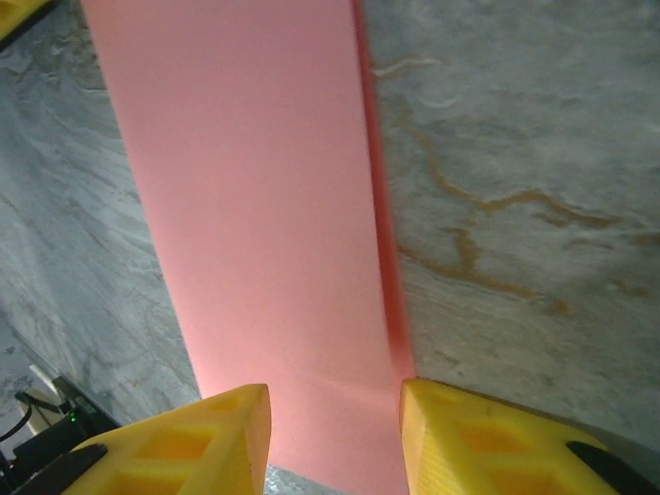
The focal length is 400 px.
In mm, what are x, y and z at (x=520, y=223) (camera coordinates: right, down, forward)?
(30, -4, 64)

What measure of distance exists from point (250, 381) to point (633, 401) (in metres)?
0.12

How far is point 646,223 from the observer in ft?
0.18

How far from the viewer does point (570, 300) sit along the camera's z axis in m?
0.06

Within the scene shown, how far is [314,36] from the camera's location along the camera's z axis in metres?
0.07

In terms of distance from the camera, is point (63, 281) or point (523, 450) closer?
point (523, 450)

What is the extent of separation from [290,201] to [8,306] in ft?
1.97

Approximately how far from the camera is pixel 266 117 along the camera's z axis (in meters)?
0.09

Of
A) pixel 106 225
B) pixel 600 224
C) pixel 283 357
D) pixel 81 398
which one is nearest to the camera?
pixel 600 224

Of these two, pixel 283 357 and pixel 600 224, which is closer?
pixel 600 224

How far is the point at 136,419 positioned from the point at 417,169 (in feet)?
1.02

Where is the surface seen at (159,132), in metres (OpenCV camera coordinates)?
(-0.053, -0.035, 0.123)

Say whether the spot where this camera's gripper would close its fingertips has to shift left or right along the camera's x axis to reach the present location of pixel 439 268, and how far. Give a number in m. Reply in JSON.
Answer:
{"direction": "right", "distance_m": 0.020}

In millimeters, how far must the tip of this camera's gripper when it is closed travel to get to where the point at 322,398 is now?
30

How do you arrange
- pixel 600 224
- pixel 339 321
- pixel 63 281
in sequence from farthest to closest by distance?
pixel 63 281
pixel 339 321
pixel 600 224

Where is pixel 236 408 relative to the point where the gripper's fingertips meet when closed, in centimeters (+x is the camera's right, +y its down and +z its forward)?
(-1.9, -0.4, -1.6)

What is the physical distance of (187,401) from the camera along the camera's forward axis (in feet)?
0.68

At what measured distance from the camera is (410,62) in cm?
6.6

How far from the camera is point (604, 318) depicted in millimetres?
62

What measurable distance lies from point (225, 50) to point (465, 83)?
0.188 feet

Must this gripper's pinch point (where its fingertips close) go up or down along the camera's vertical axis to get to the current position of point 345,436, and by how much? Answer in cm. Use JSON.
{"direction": "down", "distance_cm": 2.2}

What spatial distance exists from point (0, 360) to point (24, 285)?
325 millimetres

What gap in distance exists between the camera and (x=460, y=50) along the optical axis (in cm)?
6.0

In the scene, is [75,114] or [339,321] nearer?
[339,321]

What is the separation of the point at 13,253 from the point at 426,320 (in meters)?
0.41

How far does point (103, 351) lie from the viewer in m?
0.28

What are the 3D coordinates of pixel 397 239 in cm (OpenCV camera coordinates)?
(1.3, -0.2, 8.1)
